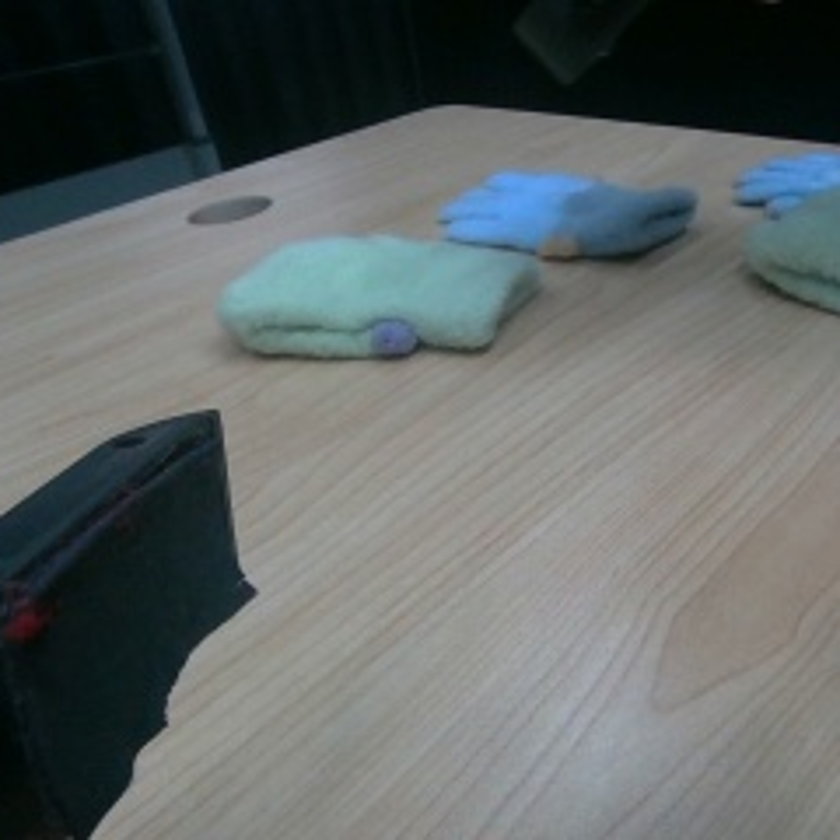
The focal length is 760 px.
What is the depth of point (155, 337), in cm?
31.4
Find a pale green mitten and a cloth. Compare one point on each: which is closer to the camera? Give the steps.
Pale green mitten: pixel (344, 295), depth ≈ 28.2 cm
Cloth: pixel (551, 215), depth ≈ 35.7 cm
Compare the depths: 28.2 < 35.7
Closer: pale green mitten
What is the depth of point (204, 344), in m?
0.303
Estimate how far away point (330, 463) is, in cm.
22.7
